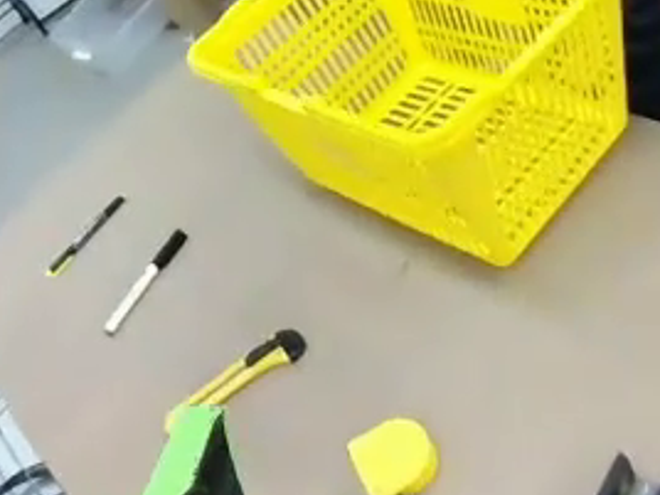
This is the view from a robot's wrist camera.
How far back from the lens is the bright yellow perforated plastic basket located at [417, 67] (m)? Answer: 0.948
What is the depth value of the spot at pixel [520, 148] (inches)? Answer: 25.7
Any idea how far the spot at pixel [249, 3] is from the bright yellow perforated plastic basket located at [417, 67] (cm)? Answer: 21.3
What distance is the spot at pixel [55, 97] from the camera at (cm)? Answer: 357.2
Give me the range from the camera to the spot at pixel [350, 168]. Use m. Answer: 0.755
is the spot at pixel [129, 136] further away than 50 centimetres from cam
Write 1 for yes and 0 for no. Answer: 1
